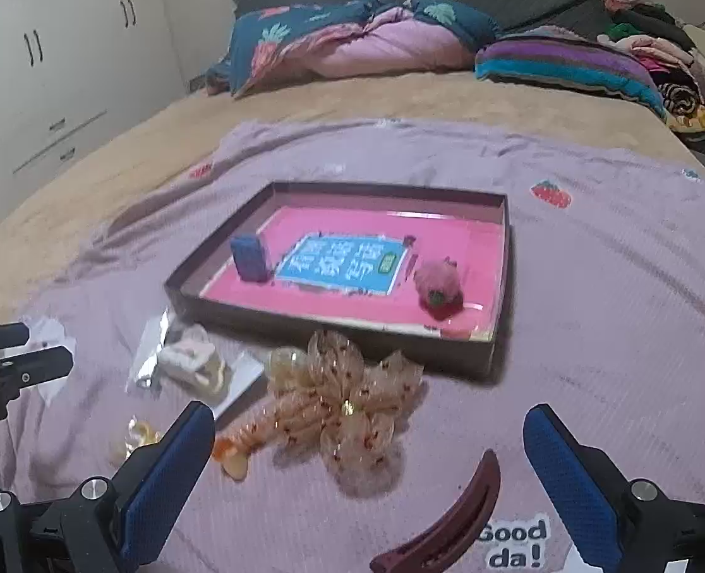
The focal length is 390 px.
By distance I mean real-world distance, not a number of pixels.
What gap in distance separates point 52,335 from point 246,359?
30.2 cm

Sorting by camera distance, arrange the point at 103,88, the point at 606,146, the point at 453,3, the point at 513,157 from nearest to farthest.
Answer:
the point at 513,157 < the point at 606,146 < the point at 453,3 < the point at 103,88

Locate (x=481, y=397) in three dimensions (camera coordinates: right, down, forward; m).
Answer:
(0.091, 0.078, 0.256)

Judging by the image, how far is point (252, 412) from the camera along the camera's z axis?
275 millimetres

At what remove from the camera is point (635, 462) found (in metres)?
0.186

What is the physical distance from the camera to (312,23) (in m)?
1.155

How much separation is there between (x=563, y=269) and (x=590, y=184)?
0.731ft

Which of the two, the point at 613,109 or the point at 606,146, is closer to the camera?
the point at 606,146

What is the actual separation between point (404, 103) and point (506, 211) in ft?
2.047

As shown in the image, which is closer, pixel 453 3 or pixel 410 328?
pixel 410 328

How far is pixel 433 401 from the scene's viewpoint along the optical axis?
0.851 feet

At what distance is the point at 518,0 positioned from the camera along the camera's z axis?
1.413 meters

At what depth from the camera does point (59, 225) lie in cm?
68.6

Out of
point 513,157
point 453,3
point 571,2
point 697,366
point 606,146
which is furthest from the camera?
point 571,2

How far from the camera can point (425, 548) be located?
0.170m

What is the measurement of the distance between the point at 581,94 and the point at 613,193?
72.3 cm

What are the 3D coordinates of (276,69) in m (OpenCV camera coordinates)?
(-0.287, -0.803, 1.259)

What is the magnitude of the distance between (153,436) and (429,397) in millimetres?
216

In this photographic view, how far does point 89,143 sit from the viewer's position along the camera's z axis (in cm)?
193.5

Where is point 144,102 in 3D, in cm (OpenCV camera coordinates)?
(-149.5, -132.5, 227.0)

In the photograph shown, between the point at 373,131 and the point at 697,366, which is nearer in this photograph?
the point at 697,366

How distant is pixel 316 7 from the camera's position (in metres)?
1.260

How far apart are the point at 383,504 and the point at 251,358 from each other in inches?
6.14
